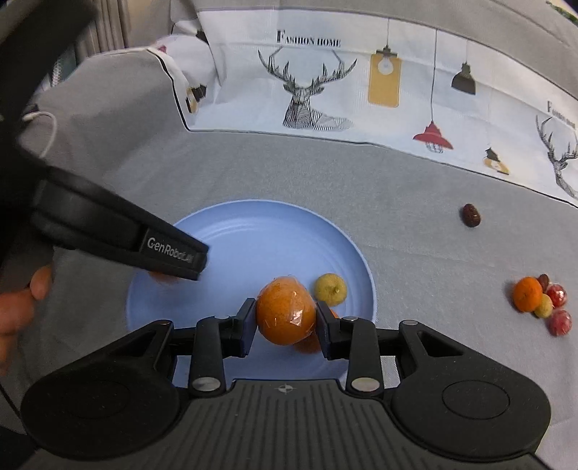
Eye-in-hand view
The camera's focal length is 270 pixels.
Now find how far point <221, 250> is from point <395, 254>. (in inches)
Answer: 6.7
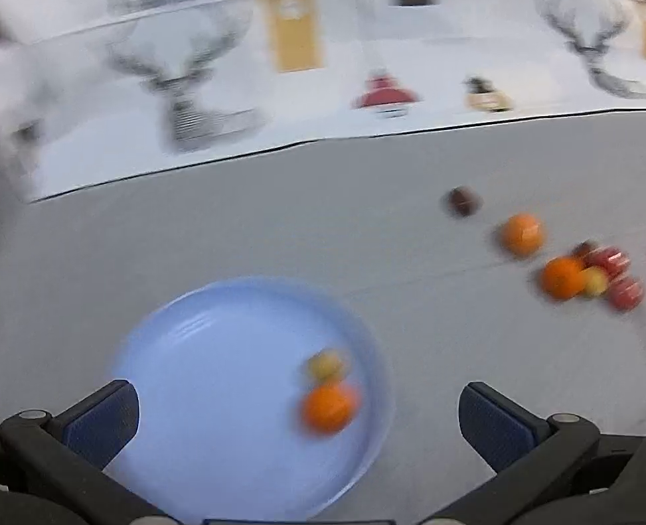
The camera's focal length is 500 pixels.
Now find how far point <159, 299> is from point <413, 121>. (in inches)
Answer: 14.2
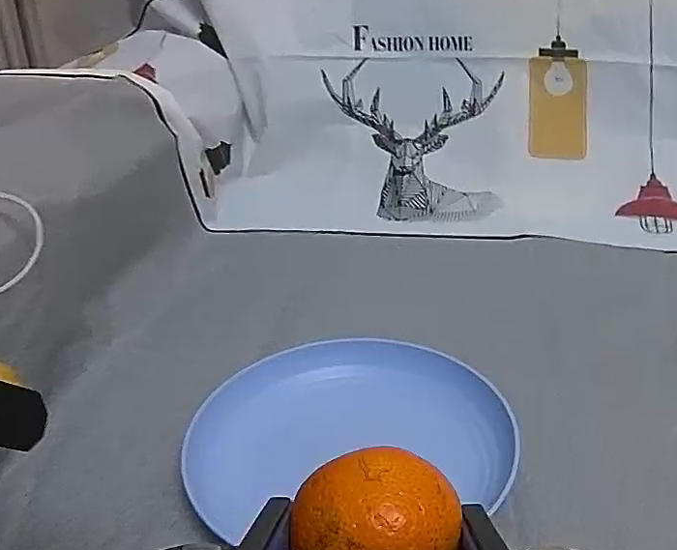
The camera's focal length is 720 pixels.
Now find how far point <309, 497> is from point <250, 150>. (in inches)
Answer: 26.5
